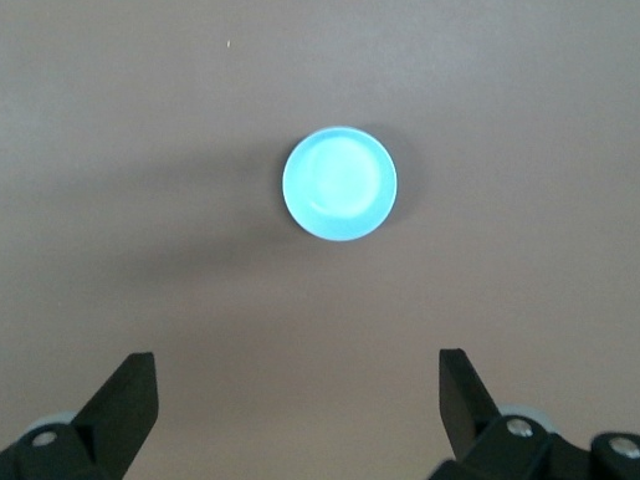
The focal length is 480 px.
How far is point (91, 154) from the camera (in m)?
0.546
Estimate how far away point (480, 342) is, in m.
0.583
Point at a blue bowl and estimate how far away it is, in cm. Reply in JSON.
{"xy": [339, 175], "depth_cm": 54.5}
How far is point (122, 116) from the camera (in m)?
0.538
